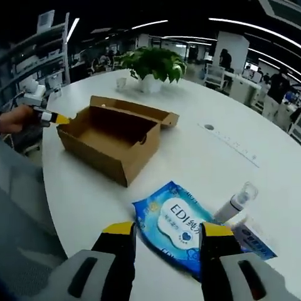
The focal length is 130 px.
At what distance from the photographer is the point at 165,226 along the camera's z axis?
7.76 inches

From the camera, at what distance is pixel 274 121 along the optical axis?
5.665 feet

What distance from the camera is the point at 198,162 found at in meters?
0.351

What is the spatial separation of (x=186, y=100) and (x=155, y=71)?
9.30 inches

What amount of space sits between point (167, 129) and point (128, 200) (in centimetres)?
29.2

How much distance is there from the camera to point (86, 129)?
458mm

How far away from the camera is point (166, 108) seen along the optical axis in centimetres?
59.2

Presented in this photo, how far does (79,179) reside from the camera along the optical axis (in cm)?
30.9

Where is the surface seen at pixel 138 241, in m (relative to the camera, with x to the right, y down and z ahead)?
(-0.028, 0.167, 0.206)

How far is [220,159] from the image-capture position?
360 millimetres

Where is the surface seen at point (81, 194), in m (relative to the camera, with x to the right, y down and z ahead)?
(-0.169, 0.101, 0.278)

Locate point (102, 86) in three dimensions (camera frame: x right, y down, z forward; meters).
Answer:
(-0.392, -0.508, 0.926)

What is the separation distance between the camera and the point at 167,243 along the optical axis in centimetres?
17.6

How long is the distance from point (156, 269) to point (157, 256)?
2.7cm

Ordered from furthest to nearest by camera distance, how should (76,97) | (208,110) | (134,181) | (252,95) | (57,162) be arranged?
(252,95), (76,97), (208,110), (57,162), (134,181)

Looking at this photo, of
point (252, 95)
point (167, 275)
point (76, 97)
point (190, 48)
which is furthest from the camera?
point (190, 48)

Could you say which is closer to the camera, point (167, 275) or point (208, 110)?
point (167, 275)

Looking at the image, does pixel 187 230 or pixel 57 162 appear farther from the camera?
pixel 57 162

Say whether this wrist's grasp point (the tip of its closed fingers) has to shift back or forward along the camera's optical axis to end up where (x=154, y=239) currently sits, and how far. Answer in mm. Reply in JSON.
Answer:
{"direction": "forward", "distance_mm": 64}

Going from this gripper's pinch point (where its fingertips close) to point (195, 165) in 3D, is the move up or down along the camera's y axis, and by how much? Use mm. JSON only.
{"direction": "up", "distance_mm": 26}

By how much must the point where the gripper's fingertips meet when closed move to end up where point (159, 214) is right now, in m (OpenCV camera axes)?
(-0.012, 0.048, 0.094)

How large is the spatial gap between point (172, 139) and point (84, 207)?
0.325m

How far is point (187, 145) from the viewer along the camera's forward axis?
1.324 ft

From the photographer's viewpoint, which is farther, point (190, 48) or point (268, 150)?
point (190, 48)

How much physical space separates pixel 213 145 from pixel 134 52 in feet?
1.941

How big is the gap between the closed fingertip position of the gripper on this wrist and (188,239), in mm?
103

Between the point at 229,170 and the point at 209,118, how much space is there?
0.297 meters
